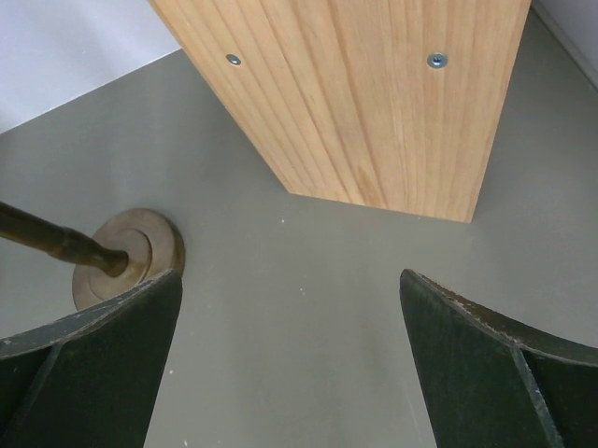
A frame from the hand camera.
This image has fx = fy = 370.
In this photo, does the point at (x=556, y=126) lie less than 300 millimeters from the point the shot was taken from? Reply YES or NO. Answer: NO
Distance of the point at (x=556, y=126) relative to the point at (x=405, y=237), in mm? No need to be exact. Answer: 188 millimeters
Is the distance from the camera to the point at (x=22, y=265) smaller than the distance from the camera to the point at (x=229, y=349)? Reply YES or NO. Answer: NO
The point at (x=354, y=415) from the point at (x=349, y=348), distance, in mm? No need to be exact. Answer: 58 millimeters
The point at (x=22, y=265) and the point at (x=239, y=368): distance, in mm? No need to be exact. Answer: 386 millimeters
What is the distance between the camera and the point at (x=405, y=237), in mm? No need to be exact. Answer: 369 millimeters
